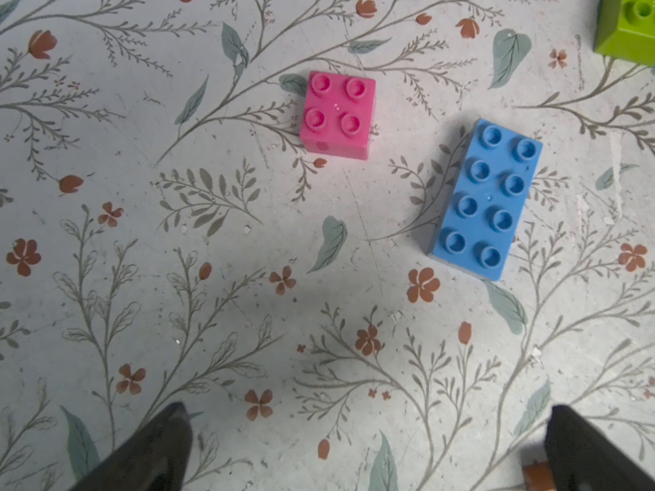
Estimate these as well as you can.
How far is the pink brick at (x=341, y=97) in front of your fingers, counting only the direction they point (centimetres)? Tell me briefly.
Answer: 11 centimetres along the approach axis.
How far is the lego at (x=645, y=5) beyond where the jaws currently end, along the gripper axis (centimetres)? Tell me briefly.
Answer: It's 13 centimetres.
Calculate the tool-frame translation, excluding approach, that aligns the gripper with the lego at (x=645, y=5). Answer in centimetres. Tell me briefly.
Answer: It's 13 centimetres to the right and 10 centimetres up.
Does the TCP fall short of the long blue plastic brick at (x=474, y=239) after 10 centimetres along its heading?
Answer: Nope
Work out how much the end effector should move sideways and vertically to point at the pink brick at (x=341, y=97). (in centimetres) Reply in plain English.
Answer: 2 centimetres to the left and 6 centimetres up in the gripper's own frame.
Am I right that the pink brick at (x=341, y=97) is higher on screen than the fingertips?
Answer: Yep.
